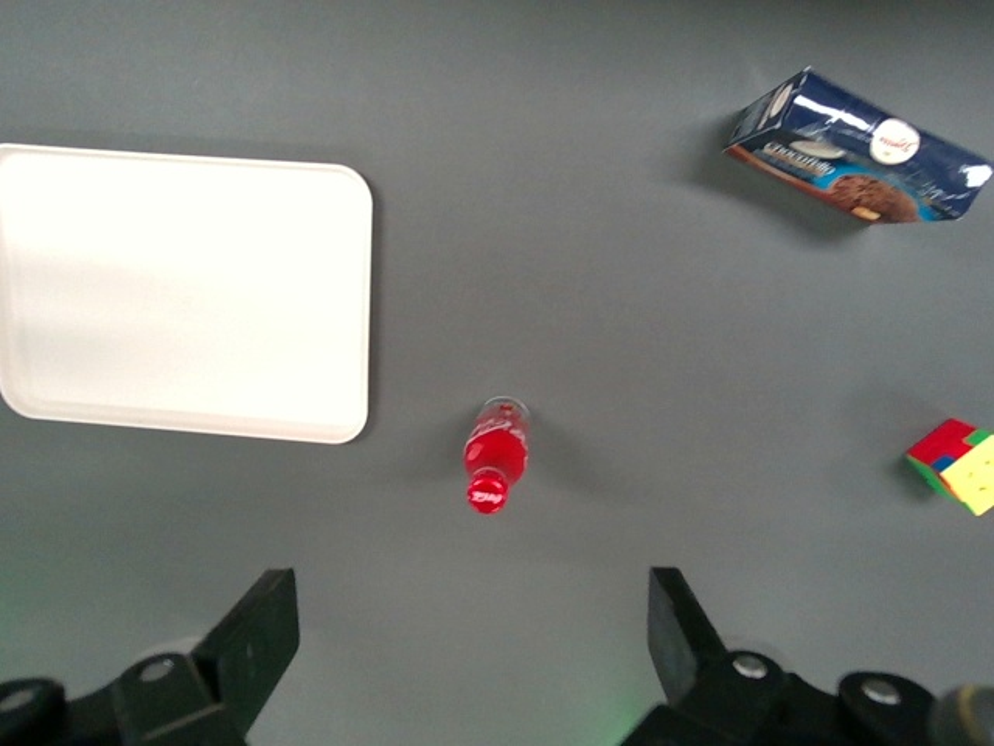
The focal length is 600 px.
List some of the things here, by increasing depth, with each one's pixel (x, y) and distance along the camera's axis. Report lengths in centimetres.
blue cookie box: [943, 179], 42.1 cm
red soda bottle: [496, 453], 46.7 cm
colorful puzzle cube: [955, 459], 53.9 cm
white plastic tray: [198, 294], 58.5 cm

